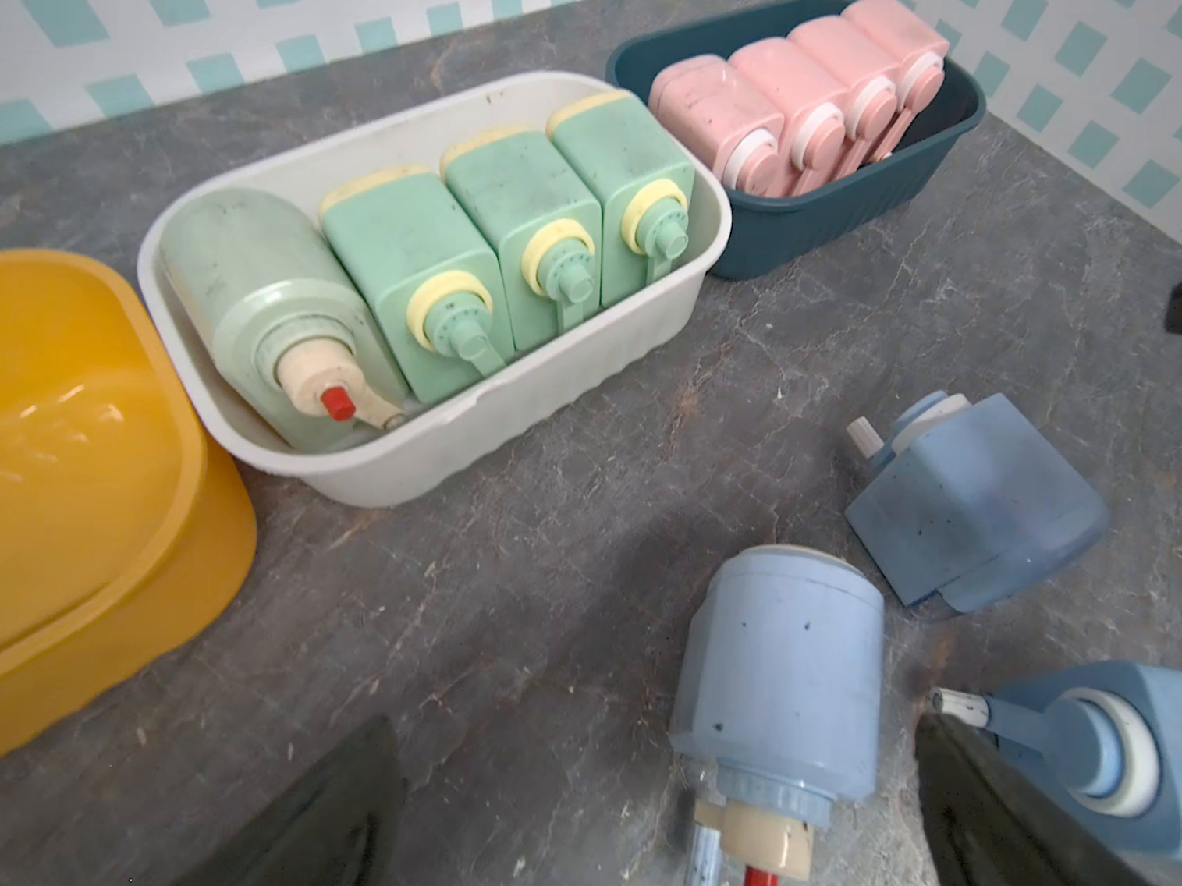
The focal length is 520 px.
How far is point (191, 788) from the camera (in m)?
0.187
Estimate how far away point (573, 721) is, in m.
0.212
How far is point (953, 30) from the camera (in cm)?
53.9
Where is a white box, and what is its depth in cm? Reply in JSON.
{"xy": [395, 466], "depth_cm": 19.7}
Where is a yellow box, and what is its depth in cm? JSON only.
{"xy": [78, 534], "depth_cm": 21.9}
